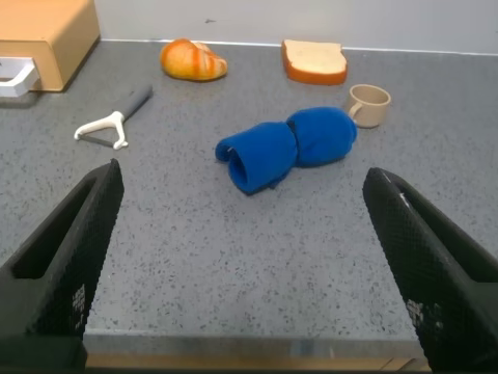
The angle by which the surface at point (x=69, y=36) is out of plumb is 0 deg.
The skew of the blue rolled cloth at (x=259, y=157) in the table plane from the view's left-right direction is 25 deg.
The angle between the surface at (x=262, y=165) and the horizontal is 57 deg.
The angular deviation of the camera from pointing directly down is 46 deg.
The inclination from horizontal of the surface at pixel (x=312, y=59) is 0 deg.
